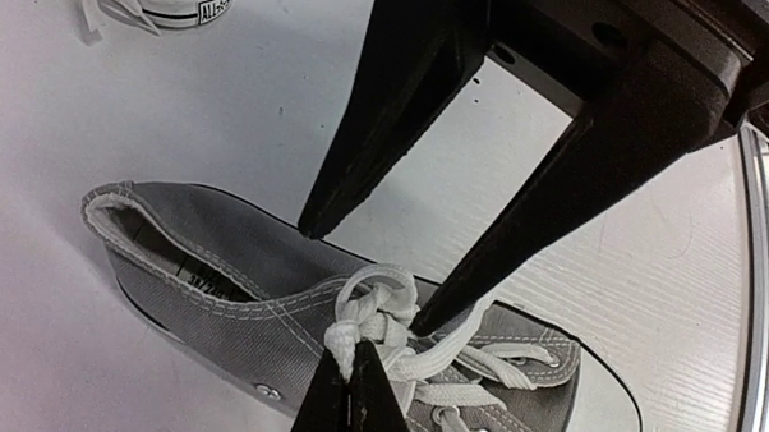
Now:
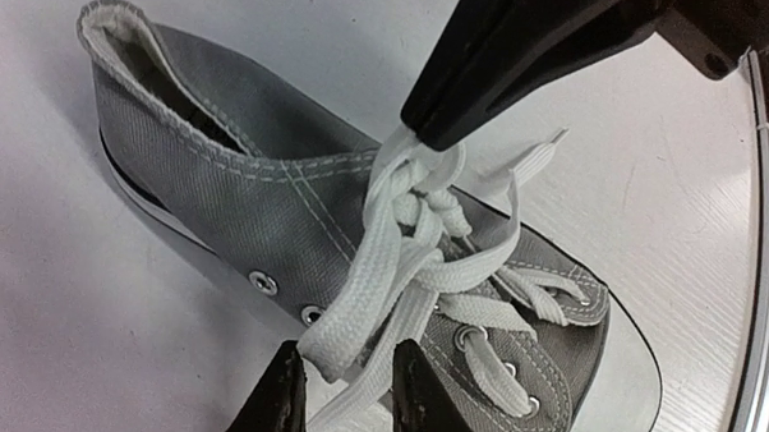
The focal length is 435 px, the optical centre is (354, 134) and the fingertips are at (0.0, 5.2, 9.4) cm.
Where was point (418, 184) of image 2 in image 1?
[382, 305]
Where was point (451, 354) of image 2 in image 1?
[431, 428]
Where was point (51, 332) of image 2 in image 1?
out of view
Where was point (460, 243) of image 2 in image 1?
[426, 342]
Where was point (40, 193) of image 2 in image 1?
[73, 326]
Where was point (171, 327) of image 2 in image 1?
[202, 423]
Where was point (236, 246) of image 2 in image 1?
[242, 369]
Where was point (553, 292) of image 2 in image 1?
[522, 360]
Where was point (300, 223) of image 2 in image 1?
[290, 346]
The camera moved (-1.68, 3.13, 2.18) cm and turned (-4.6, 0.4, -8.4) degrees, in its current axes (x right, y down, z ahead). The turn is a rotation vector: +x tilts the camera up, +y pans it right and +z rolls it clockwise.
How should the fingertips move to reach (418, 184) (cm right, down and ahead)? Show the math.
In image 1: (382, 305)
Lens distortion: too large to triangulate
Estimated depth ≈ 11.6 cm
Right of the camera = (x - centre x) · depth / focal length = (418 - 354) · 11.6 / 435 = 1.7 cm
Down from the camera = (y - centre y) · depth / focal length = (184 - 134) · 11.6 / 435 = 1.3 cm
Offset = (right, down, depth) - fingertips = (1.7, 1.3, 11.6) - (0.0, 5.2, 9.4) = (1.7, -3.9, 2.2) cm
If I closed now, would that point be between the fingertips? no
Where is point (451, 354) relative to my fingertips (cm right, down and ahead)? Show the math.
In image 1: (431, 428)
Lens distortion: significant, but it mostly cancels in the depth
With the camera's turn undone = (431, 428) rotated by (4.6, -0.4, 8.4) degrees = (385, 387)
Disparity in x = 385 - 451 = -66 px
Pixels from centre = 385 - 354 = 31 px
Depth = (focal length · move right - pixels from centre · move ahead) / disparity = (435 · (-1.68) - 31 · 2.18) / (-66) = (-730.8 - 67.58) / (-66) = -798.38 / (-66) = 12.1 cm
Right of the camera ≈ 3.0 cm
Down from the camera ≈ 6.8 cm
Offset = (right, down, depth) - fingertips = (3.0, 6.8, 12.1) - (0.0, 5.2, 9.4) = (3.0, 1.6, 2.7) cm
If I closed now, would that point be between the fingertips? no
